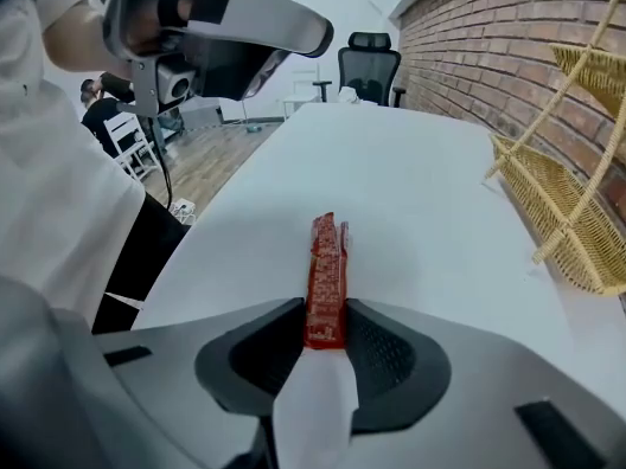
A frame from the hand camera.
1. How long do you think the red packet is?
around 9.2 cm
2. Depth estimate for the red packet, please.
About 11.0 cm from the camera.
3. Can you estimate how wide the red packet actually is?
Roughly 2.4 cm.
